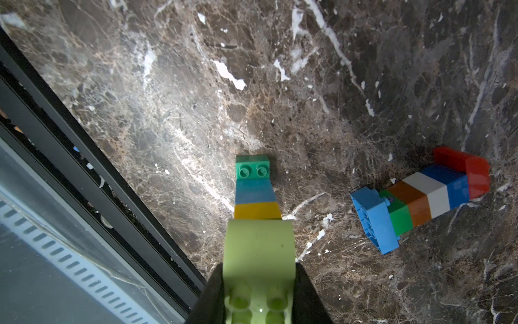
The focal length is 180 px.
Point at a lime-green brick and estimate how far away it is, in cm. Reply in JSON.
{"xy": [398, 208], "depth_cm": 18.1}
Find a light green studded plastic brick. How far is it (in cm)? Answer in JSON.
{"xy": [259, 242], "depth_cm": 8.2}
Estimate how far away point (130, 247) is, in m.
0.213
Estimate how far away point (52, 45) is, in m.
0.140
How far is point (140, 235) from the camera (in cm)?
20.6
